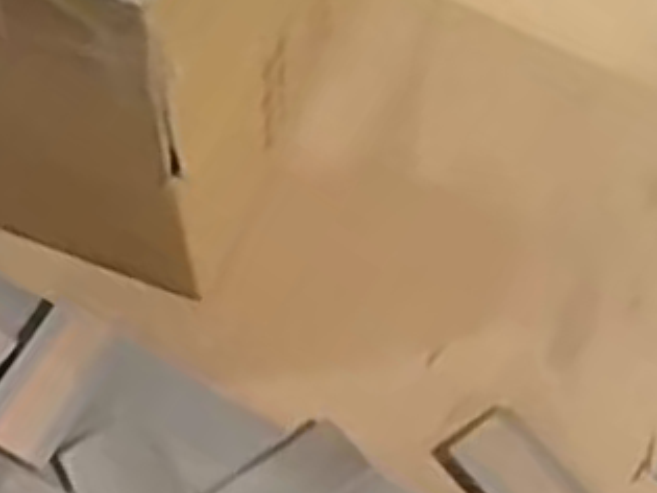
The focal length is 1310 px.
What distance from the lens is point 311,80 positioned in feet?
2.398

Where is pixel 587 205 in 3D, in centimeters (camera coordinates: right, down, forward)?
(14.3, -2.2, 71.2)

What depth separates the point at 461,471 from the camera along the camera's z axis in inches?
25.19

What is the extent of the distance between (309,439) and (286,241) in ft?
0.363

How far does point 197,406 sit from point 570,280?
0.206 meters

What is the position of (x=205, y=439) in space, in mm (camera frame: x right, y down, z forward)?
(-59, 94, 646)

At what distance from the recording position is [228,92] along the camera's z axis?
1.947ft

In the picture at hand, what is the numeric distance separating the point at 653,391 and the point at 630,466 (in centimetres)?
4.1

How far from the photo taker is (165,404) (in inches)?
25.71

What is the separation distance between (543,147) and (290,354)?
0.188 m

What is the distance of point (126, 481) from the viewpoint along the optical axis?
2.088 feet

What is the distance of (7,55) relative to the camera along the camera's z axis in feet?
1.767

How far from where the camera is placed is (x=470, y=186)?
71.9 cm

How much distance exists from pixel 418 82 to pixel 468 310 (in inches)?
5.61

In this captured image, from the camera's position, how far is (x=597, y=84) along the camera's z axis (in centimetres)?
74.8

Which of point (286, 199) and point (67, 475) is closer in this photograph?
point (67, 475)

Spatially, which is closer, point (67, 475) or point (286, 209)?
point (67, 475)

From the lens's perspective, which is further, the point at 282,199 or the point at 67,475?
the point at 282,199

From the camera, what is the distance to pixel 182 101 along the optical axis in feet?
1.760

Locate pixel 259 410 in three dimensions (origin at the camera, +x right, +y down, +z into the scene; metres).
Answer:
(-0.034, 0.081, 0.656)

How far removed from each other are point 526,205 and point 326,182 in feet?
0.363
